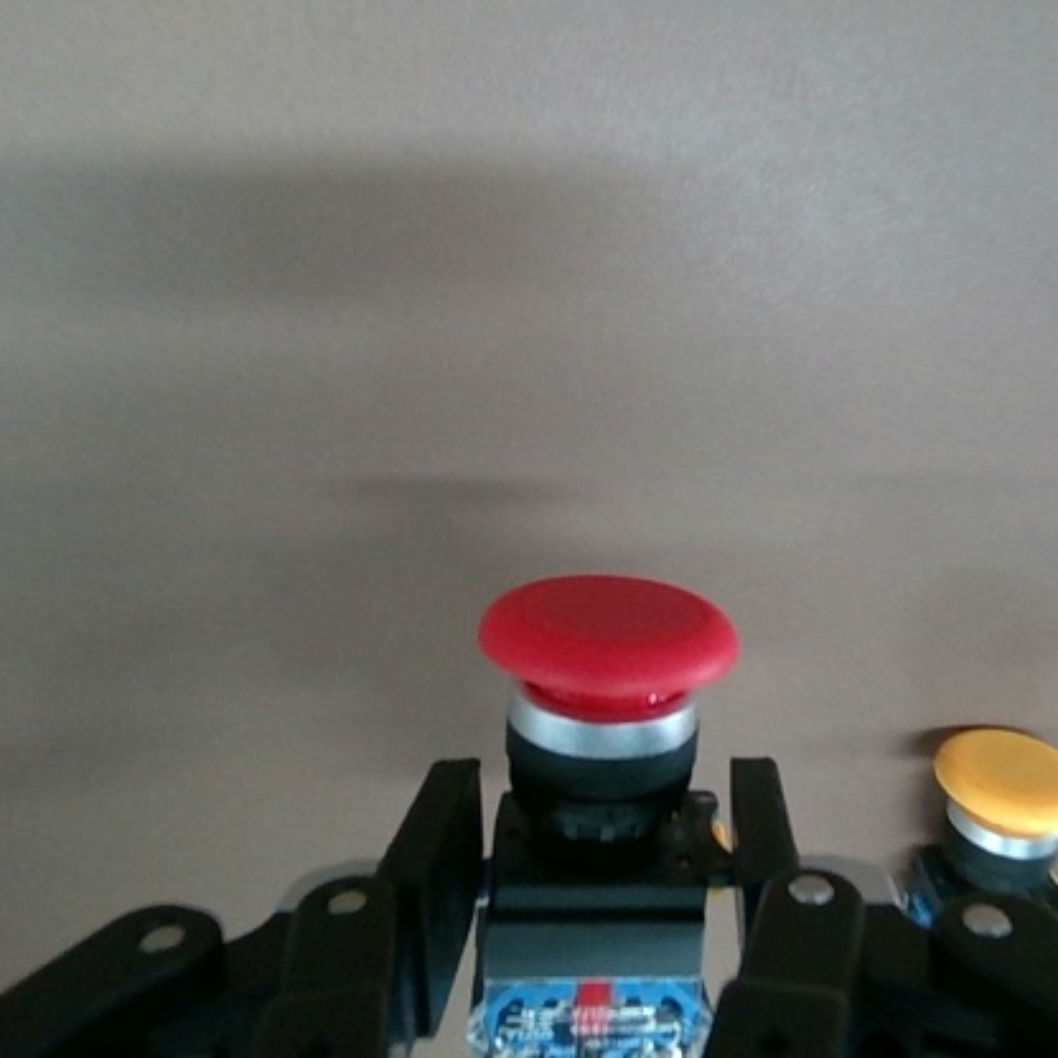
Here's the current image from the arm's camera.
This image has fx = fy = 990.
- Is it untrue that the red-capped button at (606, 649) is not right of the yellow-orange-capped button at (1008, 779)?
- No
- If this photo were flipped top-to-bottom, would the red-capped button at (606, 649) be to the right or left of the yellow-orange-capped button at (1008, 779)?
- Left
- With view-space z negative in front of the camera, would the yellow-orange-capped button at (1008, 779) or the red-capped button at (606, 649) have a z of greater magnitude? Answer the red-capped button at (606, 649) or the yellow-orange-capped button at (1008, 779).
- The yellow-orange-capped button
